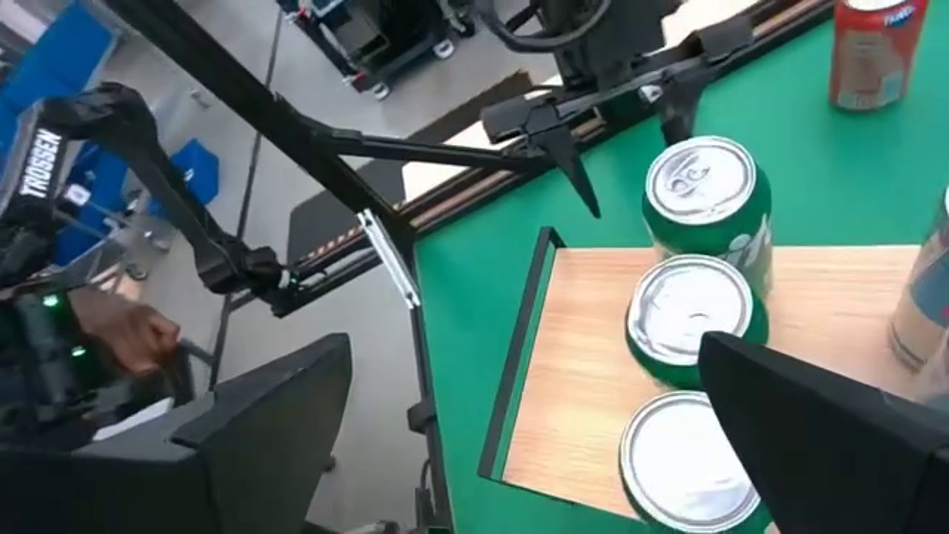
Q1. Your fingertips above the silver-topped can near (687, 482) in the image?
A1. Yes.

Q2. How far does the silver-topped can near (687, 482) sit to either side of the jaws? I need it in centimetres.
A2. Right by 7.3 cm.

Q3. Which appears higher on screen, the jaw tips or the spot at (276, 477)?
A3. The jaw tips.

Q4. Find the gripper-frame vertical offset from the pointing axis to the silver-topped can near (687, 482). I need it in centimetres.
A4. Down by 9.0 cm.

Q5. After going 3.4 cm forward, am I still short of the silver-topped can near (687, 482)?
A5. Yes.

